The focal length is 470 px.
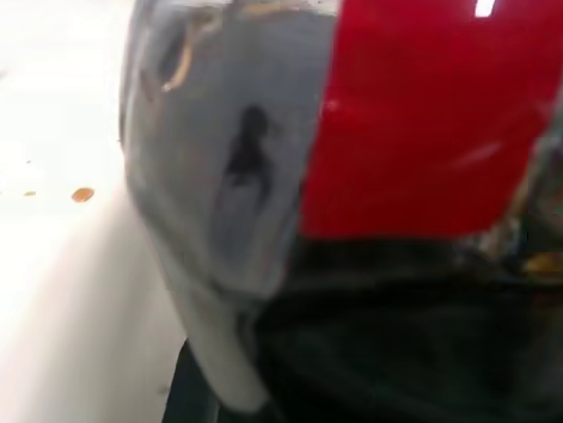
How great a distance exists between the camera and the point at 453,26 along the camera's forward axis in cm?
7.1

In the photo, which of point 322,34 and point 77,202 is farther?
point 77,202

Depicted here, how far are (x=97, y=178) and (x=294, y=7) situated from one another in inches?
6.48

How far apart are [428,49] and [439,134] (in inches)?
1.06

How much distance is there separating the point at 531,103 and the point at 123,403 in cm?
13.9

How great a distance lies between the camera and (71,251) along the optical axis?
7.44 inches

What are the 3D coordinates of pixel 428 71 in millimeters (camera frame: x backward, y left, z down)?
(-77, -25, -24)

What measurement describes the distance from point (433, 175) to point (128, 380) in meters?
0.114

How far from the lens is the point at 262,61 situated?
10.6 centimetres

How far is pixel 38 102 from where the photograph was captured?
10.43 inches

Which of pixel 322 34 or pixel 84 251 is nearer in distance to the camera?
pixel 322 34

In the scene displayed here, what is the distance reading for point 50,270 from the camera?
181 mm

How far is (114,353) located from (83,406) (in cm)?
1.9

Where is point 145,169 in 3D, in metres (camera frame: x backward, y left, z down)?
(-0.127, 0.036, -0.011)

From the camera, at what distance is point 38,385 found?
147 mm

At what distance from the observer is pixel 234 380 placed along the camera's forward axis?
9.0cm

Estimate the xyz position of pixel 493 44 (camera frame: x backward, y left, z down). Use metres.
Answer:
(-0.072, -0.034, -0.027)

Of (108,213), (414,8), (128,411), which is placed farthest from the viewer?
(108,213)

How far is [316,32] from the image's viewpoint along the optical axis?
0.088 meters

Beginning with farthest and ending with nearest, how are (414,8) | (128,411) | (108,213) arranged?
(108,213), (128,411), (414,8)

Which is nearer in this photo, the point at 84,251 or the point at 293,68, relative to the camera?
the point at 293,68

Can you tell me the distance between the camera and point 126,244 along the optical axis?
0.197 m
